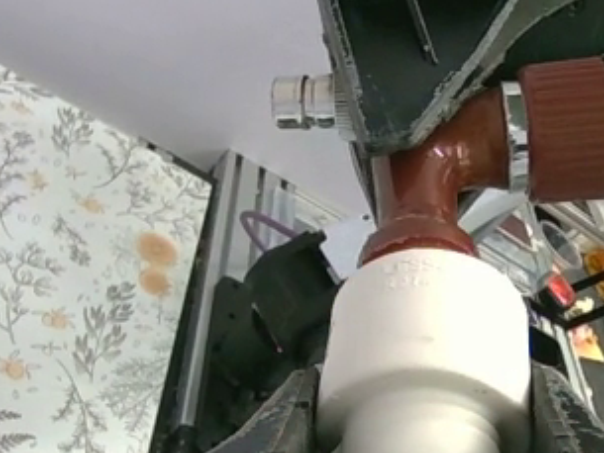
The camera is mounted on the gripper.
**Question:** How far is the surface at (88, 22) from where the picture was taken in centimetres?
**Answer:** 81.7 cm.

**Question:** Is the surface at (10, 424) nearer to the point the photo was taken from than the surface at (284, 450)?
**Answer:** No.

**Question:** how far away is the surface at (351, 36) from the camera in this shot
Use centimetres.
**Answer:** 21.7 cm.

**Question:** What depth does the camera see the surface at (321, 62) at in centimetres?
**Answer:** 83.9 cm.

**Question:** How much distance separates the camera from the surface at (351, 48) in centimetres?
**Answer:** 21.1 cm.

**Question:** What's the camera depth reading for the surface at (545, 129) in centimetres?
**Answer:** 18.9 cm.

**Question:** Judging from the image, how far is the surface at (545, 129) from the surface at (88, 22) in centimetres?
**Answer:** 70.3 cm.

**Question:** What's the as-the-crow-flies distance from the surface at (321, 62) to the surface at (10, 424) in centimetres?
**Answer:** 47.6 cm.

